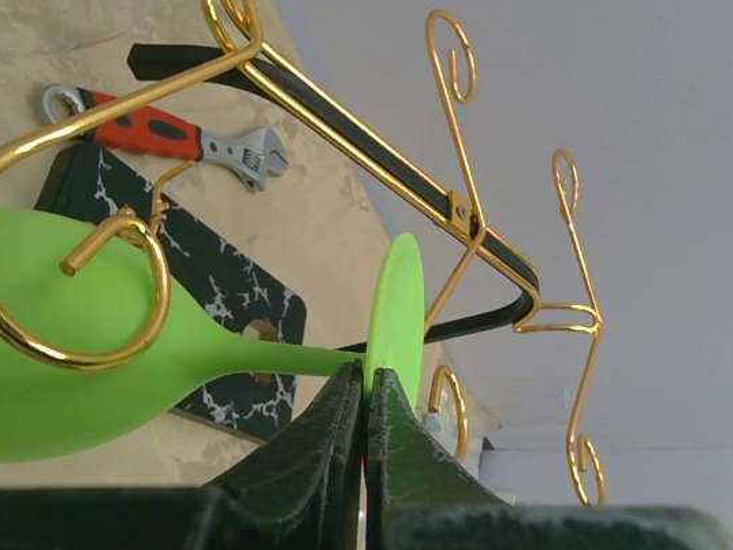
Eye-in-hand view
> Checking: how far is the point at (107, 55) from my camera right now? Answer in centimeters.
The point at (107, 55) sits about 42.4 cm away.
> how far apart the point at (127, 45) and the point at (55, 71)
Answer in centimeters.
The distance is about 7.2 cm.
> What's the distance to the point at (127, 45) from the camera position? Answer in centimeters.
44.3 cm, roughly.
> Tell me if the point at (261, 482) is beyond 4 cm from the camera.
yes
